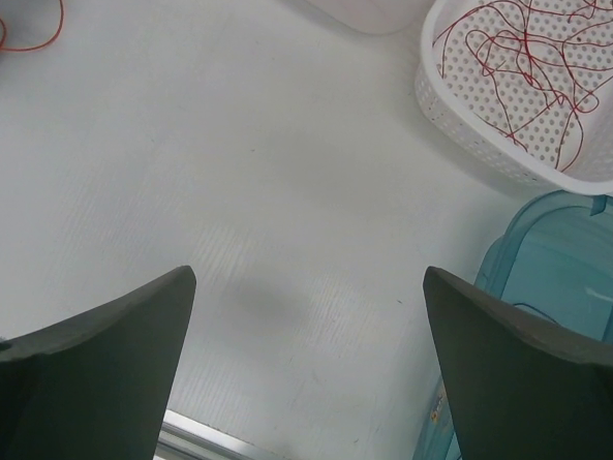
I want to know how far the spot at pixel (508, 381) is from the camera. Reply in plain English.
The spot at pixel (508, 381) lies at roughly 86 millimeters from the camera.
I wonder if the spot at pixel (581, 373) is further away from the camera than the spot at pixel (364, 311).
no
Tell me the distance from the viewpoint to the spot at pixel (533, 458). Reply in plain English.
From the look of it, the spot at pixel (533, 458) is 77 millimeters from the camera.
